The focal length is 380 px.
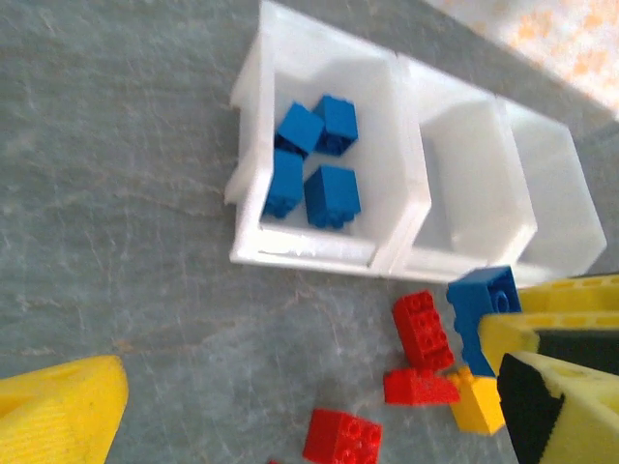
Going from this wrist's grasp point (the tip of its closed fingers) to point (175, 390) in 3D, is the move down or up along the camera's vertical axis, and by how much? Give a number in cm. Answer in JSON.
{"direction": "down", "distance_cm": 6.1}

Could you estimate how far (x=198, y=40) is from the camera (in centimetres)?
33.0

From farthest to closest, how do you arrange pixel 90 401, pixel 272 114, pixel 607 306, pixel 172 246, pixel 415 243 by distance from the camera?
pixel 415 243 > pixel 172 246 > pixel 272 114 > pixel 607 306 > pixel 90 401

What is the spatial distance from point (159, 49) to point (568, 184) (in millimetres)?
417

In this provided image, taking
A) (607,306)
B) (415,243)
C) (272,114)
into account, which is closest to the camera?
(607,306)

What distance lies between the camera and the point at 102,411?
0.09m

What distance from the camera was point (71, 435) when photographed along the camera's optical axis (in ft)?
0.25

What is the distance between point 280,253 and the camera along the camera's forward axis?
257 mm

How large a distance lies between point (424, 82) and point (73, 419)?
350 millimetres

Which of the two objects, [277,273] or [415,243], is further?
[415,243]

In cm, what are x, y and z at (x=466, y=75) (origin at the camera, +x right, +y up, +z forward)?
(22.2, 21.6, 51.8)

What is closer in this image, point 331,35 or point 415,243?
point 331,35

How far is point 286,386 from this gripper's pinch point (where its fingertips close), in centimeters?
18.4

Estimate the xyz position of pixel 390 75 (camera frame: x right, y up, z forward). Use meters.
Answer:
(0.069, 0.127, 0.305)

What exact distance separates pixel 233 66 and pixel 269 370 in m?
0.26

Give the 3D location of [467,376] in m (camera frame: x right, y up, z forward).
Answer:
(0.132, -0.117, 0.306)

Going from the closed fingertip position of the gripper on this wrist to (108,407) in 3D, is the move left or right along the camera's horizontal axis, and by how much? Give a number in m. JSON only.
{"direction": "left", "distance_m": 0.047}

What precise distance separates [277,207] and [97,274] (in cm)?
12.7

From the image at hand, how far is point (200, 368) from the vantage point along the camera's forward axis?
0.791ft

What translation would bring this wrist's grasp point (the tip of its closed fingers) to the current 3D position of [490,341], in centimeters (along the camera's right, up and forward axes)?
(8.3, -1.4, 7.6)

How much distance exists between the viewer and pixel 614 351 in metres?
0.12

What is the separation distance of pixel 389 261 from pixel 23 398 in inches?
9.72

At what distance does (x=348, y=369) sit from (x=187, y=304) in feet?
0.42

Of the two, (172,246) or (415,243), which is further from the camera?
(415,243)

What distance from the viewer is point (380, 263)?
28.6 centimetres

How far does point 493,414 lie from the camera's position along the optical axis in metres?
0.29

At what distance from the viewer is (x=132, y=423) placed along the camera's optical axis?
0.21m
